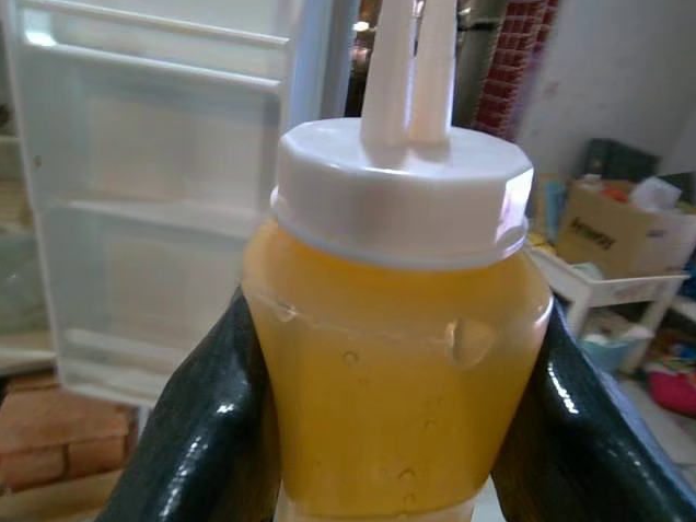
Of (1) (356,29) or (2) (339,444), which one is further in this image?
(1) (356,29)

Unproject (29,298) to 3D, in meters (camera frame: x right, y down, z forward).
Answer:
(-0.626, 0.073, 0.862)

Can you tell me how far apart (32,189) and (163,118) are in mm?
194

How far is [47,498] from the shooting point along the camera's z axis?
0.828 metres

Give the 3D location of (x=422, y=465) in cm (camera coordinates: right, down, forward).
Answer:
(1.1, 3.0, 6.6)

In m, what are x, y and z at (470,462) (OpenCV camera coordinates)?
(0.018, 0.030, 0.067)

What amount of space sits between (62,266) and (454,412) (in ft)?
2.352

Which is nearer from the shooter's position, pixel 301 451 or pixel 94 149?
pixel 301 451

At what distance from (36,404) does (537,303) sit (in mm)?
1007

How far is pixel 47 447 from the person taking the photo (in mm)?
816

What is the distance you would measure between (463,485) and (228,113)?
22.62 inches

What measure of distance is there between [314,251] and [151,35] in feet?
1.797

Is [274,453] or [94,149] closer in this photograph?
[274,453]

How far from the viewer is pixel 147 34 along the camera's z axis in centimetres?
49.6

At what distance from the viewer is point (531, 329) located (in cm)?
6.1

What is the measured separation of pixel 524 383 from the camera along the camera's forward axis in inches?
2.49

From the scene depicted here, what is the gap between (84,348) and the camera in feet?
2.301

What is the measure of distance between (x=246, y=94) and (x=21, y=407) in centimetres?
72.5

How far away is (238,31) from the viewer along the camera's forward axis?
491mm

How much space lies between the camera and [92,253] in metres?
0.638

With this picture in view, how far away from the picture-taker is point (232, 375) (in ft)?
0.194
